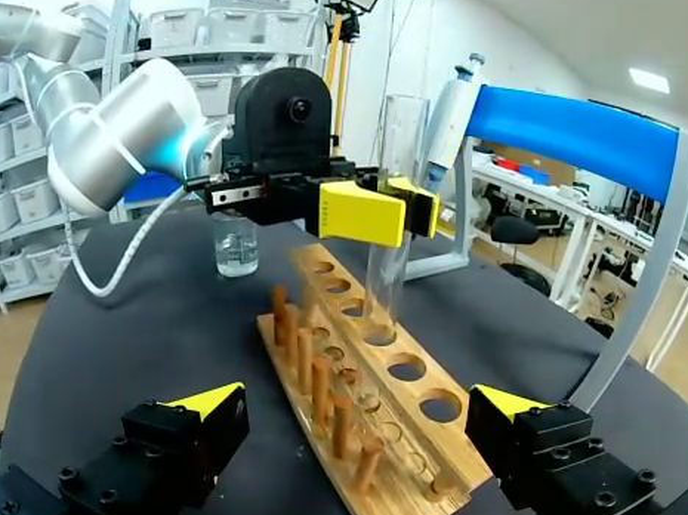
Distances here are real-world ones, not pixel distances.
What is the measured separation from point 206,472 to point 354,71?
264.2cm

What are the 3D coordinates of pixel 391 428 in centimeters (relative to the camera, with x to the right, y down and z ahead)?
(3.3, 12.1, 19.6)

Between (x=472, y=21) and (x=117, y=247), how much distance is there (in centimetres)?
361.1

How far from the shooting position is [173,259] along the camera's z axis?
0.429 m

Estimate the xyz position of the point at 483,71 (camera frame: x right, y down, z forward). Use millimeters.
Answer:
(1482, -2078, 2746)

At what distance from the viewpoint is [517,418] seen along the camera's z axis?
6.7 cm

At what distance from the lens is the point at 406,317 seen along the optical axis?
34.1 centimetres

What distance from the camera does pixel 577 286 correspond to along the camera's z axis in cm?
198.0

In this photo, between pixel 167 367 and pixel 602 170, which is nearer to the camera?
pixel 602 170

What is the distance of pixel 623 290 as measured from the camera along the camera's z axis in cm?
209.4

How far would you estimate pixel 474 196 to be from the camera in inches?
119.26

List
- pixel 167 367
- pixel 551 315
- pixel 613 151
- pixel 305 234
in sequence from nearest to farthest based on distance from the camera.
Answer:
pixel 613 151 < pixel 167 367 < pixel 551 315 < pixel 305 234

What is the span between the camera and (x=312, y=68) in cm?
158.5

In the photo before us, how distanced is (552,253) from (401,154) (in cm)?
332.6

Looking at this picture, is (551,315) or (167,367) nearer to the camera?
(167,367)

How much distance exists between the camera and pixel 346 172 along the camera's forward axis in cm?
21.3

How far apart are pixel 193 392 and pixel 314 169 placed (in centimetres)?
20.3

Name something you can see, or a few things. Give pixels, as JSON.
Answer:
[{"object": "glass beaker", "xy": [237, 246]}]
